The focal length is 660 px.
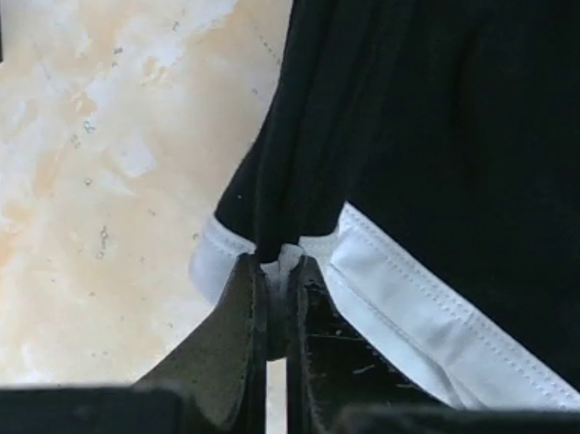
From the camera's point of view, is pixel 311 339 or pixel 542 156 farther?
pixel 542 156

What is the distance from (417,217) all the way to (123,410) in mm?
166

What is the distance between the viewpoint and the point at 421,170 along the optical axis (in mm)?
192

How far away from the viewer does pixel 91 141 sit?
0.227 meters

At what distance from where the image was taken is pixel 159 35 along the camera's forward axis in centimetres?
21.9

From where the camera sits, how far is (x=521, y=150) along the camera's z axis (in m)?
0.187

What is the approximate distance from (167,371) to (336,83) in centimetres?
9.6

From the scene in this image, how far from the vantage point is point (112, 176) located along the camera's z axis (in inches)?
8.92

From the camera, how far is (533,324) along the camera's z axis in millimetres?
193

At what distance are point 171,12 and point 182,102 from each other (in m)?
0.030

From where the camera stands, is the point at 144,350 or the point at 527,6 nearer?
the point at 527,6

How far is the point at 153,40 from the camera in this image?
0.219m

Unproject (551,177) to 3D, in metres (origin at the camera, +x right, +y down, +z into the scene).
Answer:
(0.075, -0.011, 0.188)

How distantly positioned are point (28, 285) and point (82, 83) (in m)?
0.075

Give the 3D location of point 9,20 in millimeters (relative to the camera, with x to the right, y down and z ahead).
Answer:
(-100, -70, 229)

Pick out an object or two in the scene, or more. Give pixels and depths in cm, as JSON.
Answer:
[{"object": "white waistband", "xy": [417, 310], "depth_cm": 19.3}]

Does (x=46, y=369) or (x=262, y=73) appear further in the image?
(x=46, y=369)

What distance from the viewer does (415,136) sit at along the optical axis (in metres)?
0.190
